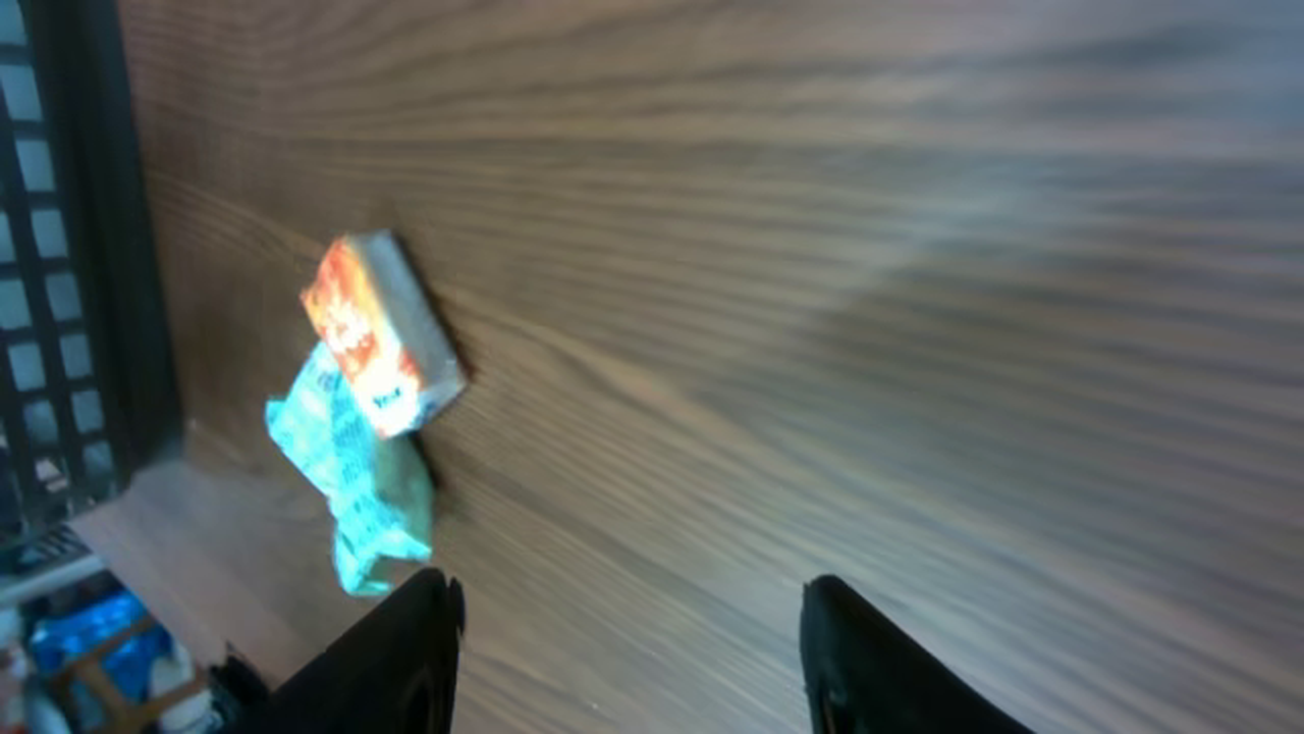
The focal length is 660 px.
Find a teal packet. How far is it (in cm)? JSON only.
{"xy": [363, 469], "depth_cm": 29.2}
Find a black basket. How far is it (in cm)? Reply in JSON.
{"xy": [88, 386], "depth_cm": 39.8}
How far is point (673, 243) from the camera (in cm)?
21.2
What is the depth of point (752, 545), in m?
0.22
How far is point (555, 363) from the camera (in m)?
0.25
